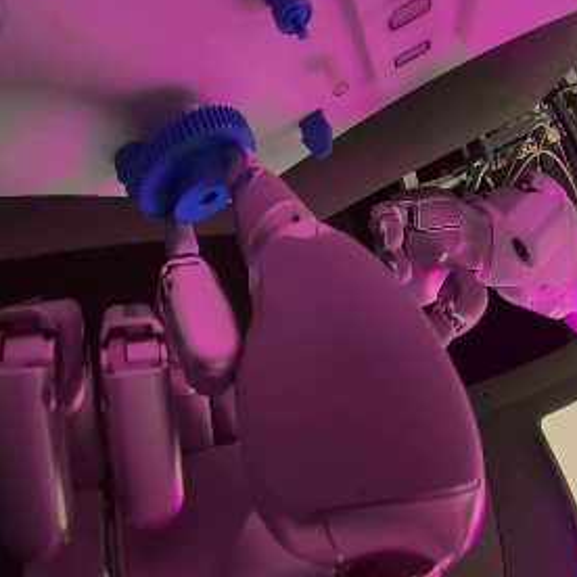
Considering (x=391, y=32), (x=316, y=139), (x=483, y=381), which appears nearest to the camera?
(x=391, y=32)

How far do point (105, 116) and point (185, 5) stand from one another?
5.3 centimetres

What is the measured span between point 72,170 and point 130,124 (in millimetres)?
39

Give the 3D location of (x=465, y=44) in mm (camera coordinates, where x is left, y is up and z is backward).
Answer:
(-126, 132, -147)

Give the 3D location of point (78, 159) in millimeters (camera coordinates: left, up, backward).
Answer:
(102, 50, -108)

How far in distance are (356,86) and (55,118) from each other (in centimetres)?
17.2

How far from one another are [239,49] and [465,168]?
1.580 metres

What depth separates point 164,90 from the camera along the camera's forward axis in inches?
4.03

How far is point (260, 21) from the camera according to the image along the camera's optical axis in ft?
0.303

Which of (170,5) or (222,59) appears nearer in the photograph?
(170,5)

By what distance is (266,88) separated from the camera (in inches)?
5.33

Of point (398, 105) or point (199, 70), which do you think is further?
point (398, 105)

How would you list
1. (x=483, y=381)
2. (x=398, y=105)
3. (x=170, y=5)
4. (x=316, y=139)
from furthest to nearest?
1. (x=483, y=381)
2. (x=398, y=105)
3. (x=316, y=139)
4. (x=170, y=5)

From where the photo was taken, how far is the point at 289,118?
0.174 m

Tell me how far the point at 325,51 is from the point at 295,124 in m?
0.063

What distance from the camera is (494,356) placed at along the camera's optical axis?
257.2 cm

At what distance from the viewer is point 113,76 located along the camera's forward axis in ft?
0.265

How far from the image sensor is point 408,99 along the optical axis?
0.722 feet

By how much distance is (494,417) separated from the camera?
211.1 cm

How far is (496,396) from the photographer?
2.317 meters

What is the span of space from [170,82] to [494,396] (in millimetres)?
3192

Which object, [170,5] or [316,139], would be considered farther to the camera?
[316,139]

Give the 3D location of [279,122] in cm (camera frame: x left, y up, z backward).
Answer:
(0.5, 8.8, -17.4)
